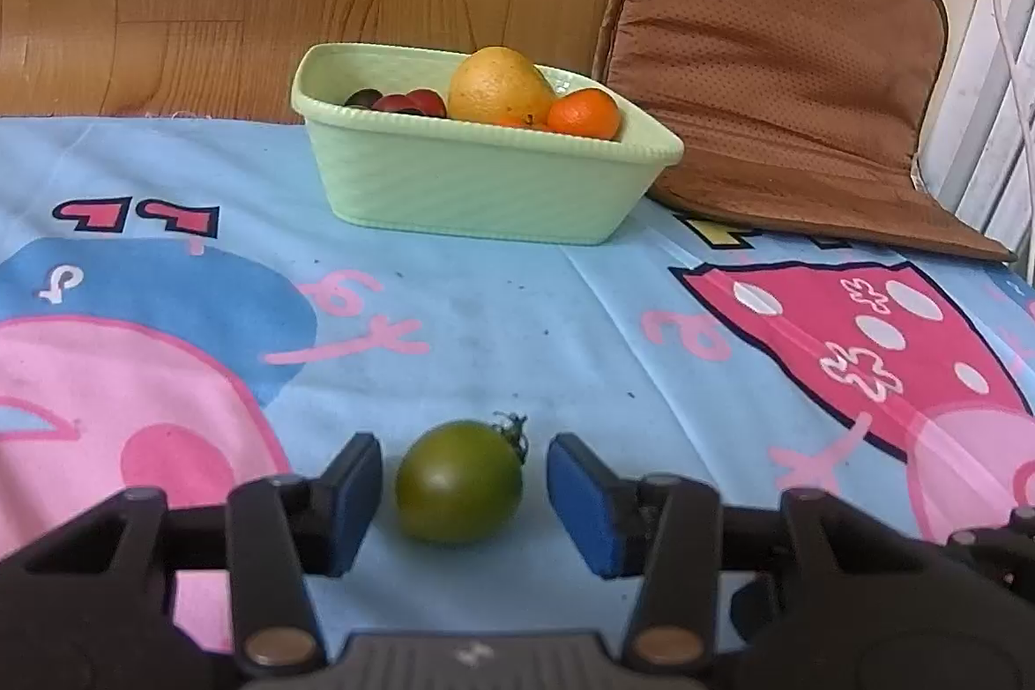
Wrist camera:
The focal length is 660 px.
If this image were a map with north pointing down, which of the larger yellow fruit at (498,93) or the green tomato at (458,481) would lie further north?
the green tomato
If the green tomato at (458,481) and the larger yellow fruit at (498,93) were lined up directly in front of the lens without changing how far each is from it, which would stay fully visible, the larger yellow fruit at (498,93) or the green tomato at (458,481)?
the green tomato
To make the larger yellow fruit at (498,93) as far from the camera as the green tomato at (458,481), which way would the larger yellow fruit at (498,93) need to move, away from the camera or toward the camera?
toward the camera
